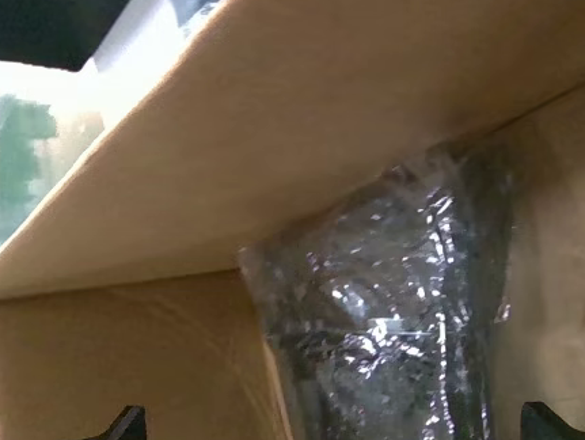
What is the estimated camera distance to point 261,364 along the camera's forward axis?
1.120ft

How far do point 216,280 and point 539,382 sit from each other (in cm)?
19.5

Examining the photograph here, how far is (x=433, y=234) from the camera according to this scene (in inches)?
9.10

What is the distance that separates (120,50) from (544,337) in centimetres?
42.6

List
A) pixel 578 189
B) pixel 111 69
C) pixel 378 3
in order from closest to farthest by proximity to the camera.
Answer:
pixel 378 3
pixel 578 189
pixel 111 69

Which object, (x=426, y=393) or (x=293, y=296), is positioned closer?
(x=426, y=393)

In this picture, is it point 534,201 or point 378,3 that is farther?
point 534,201

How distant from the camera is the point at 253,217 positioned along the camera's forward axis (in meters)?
0.253

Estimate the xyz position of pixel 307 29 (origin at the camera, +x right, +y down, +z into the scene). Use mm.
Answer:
(4, -44, 121)

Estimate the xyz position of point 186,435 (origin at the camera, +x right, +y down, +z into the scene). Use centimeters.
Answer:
(-5.7, 11.6, 29.4)

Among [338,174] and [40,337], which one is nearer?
[338,174]

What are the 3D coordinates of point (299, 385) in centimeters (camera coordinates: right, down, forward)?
(0.4, 8.8, 28.9)

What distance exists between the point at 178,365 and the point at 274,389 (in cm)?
6.6

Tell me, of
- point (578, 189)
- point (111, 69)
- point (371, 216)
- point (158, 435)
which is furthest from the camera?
point (111, 69)

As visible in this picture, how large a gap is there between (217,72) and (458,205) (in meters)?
0.137

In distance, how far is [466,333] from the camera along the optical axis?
0.732 ft

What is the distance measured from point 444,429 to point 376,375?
0.128 feet

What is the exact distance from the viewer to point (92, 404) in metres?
0.268

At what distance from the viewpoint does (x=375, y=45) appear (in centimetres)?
13.5

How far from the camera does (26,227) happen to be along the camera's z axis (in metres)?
0.192

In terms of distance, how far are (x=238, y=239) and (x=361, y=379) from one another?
9.4 cm

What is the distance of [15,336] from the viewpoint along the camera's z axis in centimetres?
25.6

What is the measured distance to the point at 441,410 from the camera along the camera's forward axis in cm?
22.5
